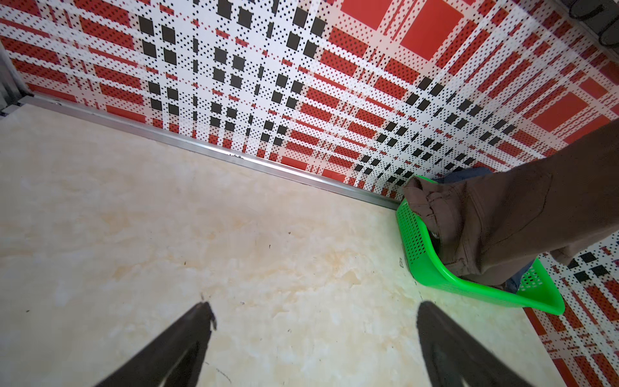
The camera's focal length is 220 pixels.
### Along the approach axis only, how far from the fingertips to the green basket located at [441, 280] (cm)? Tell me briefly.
23.8 centimetres along the approach axis.

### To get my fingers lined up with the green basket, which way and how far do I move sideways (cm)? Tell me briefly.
Around 24.7 centimetres right.

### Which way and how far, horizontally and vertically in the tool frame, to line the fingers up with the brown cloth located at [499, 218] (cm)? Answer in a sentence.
Move the gripper 32.5 centimetres right and 12.2 centimetres down.

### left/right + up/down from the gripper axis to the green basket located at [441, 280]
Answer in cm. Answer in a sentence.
You'd move 24.7 centimetres right and 24.3 centimetres down.

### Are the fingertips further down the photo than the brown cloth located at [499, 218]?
Yes.

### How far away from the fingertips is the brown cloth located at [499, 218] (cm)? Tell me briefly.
Looks like 43.1 centimetres.

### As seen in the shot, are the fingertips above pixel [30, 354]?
Yes.

